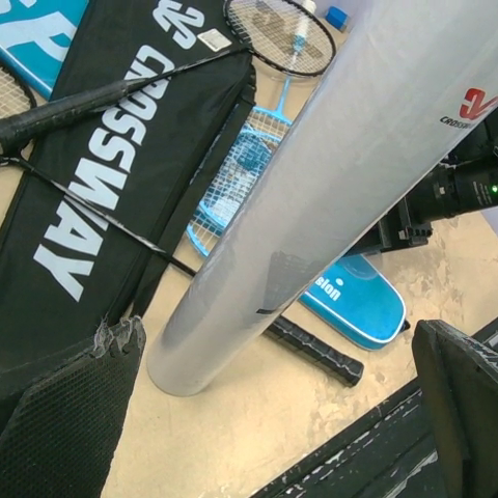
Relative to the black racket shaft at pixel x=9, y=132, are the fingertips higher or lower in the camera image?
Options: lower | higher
lower
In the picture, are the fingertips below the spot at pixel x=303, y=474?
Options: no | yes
no
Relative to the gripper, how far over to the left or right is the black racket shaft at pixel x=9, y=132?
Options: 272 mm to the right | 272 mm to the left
272 mm to the left
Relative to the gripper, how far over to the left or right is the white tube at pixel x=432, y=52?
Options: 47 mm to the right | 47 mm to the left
47 mm to the right
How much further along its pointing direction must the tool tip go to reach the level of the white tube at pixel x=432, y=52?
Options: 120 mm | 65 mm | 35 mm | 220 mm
65 mm
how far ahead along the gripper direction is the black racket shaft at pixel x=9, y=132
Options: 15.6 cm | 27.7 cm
27.7 cm
